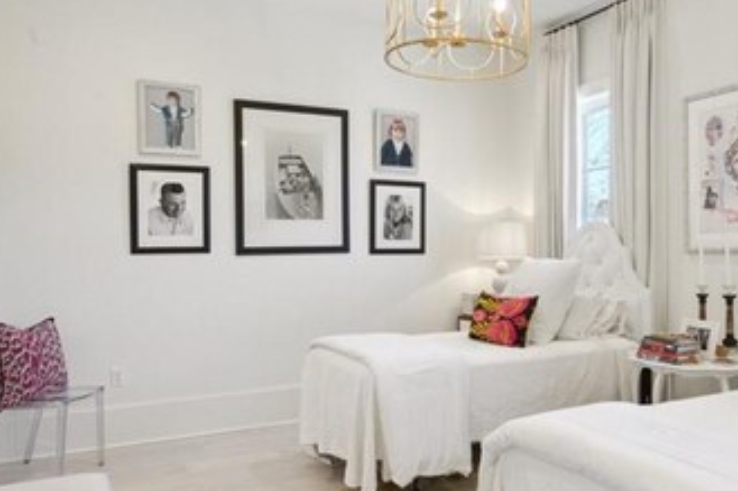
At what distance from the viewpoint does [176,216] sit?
449 cm

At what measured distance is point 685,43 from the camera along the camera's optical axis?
3725 millimetres

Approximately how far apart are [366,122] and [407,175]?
1.59ft

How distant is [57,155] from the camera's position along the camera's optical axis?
4.25 metres

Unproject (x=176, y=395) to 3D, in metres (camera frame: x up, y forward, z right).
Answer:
(-0.92, 4.51, -1.15)

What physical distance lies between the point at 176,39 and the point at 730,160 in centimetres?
334

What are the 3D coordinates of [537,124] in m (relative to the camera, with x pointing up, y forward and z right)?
(0.89, 4.97, 1.24)

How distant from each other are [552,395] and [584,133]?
2.06m

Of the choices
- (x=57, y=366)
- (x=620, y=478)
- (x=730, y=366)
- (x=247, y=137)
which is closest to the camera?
(x=620, y=478)

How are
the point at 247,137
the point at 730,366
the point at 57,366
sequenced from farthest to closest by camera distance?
the point at 247,137, the point at 57,366, the point at 730,366

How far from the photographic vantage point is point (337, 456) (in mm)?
3479

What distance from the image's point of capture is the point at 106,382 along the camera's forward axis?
4.37m

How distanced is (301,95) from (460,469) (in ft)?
8.97

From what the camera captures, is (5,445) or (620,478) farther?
(5,445)

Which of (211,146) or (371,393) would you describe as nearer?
(371,393)

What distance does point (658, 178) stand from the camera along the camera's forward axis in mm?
3874

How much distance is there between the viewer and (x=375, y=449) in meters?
3.18

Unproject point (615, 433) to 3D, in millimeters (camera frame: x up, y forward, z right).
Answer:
(-519, 1844, 682)

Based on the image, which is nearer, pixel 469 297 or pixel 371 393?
pixel 371 393

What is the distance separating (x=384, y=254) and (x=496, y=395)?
6.28 feet

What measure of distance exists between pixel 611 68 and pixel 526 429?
9.89 ft

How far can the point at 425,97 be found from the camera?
5.17 metres

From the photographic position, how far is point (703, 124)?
359 centimetres
